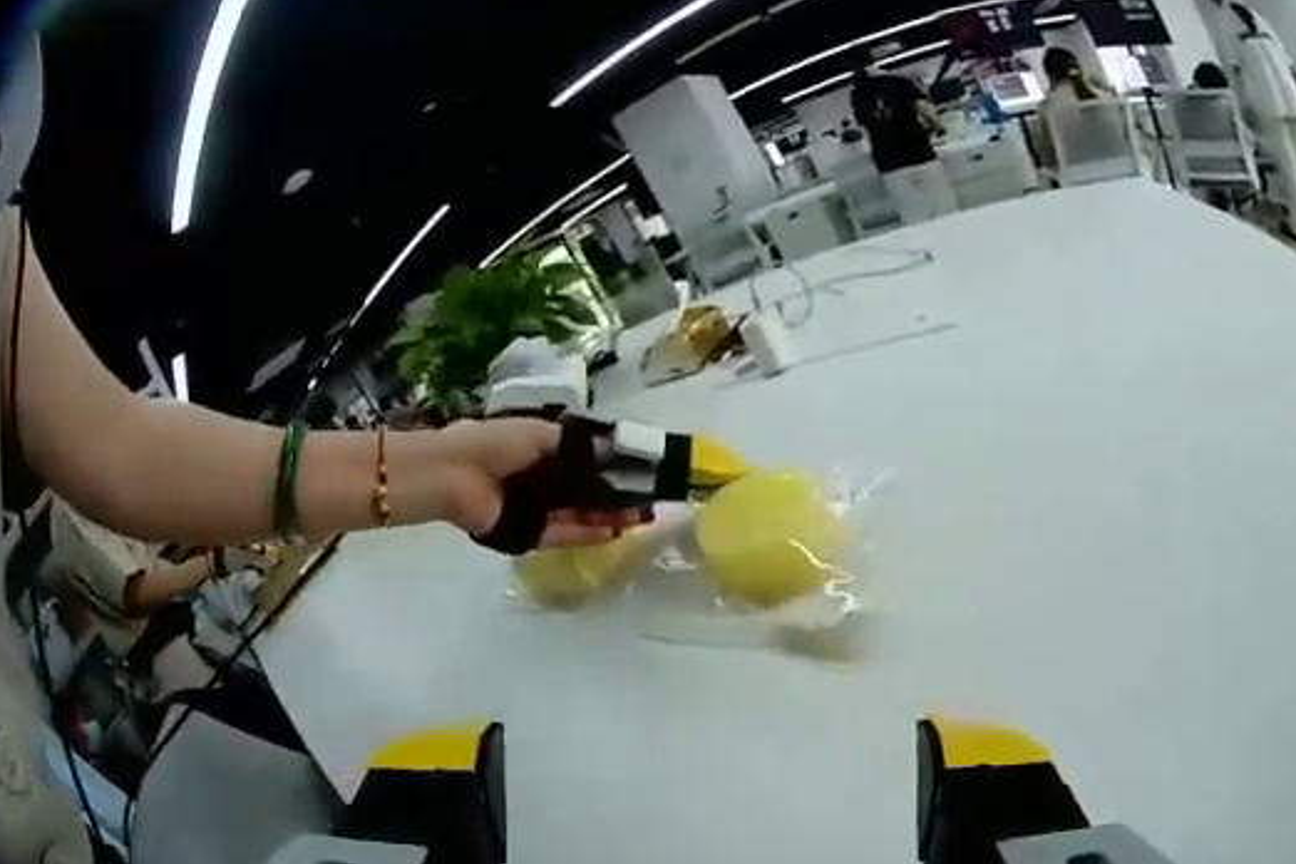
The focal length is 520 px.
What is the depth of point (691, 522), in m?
0.393
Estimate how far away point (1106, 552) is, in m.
0.190
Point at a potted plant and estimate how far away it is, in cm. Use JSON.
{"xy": [482, 309], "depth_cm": 76.4}
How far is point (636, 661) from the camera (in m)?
0.296
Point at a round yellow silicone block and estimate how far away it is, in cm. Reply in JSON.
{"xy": [773, 542], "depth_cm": 26.7}
